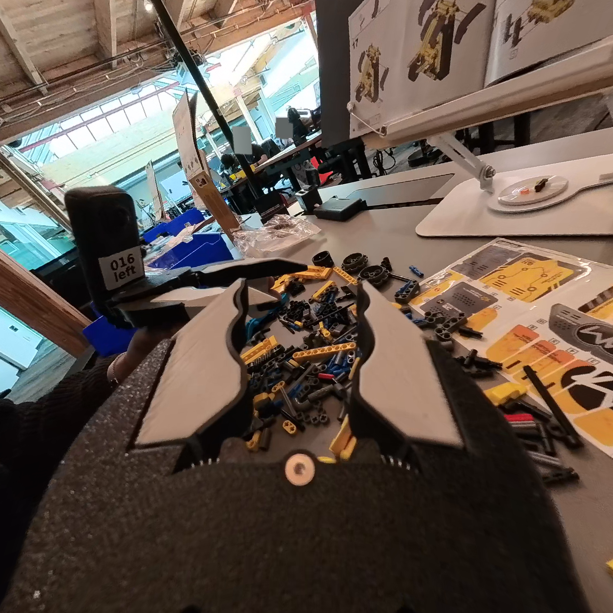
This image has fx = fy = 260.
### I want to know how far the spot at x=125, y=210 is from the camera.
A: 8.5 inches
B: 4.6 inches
A

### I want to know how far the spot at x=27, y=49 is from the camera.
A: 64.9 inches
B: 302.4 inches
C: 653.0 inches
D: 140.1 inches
D

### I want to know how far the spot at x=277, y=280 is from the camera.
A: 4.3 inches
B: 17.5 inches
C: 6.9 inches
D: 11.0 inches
B

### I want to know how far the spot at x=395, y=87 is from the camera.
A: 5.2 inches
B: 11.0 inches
B

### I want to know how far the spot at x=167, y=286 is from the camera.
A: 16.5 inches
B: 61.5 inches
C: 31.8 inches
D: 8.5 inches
D

